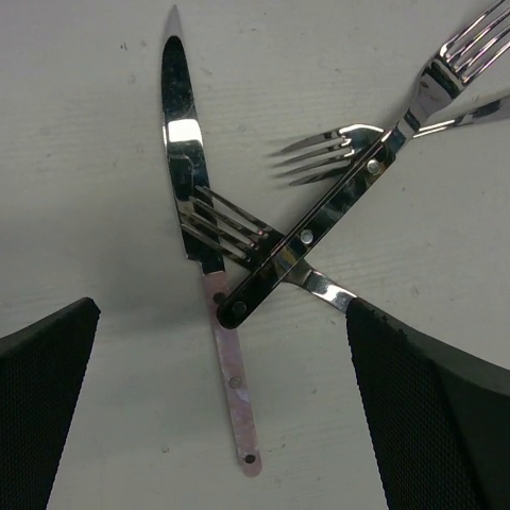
Suppose a grasp at the current spot misses the metal fork at (460,61). Seen from the camera, which side of the metal fork at (460,61) did the empty grasp land on, left or right? Answer: left
If image x increased to the left instead, would the x of the knife at (182,132) minus the x of the metal fork at (460,61) be negative or positive? Answer: positive
